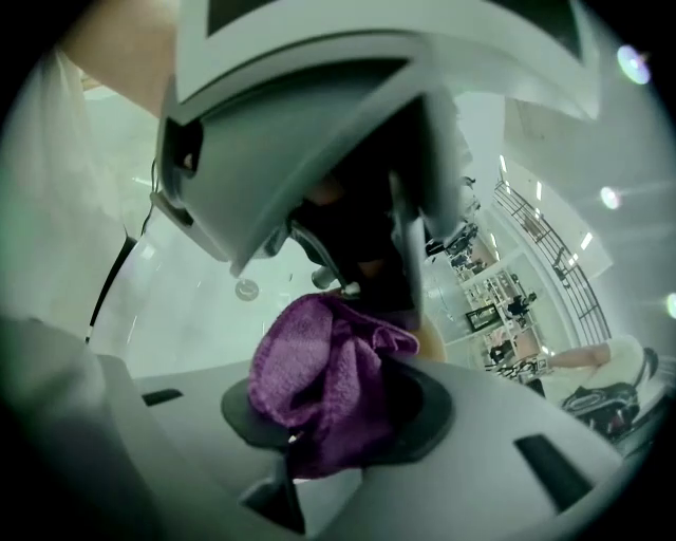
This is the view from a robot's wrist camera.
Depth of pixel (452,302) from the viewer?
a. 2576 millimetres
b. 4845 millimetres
a
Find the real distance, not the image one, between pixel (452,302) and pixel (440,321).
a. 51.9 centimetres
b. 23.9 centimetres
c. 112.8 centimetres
c
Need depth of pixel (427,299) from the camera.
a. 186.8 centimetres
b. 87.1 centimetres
a
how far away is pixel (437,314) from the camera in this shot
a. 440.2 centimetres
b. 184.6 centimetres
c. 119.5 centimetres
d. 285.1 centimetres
b
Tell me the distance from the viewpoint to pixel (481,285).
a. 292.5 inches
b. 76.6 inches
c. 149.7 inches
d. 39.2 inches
c
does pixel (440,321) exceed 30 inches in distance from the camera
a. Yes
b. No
a
